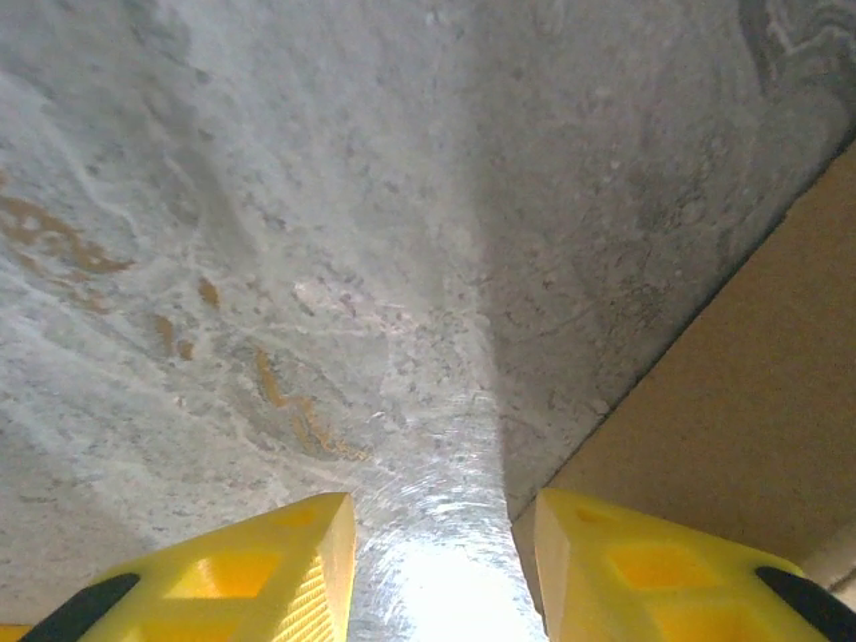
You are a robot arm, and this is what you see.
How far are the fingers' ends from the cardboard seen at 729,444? Roughly 49 millimeters.
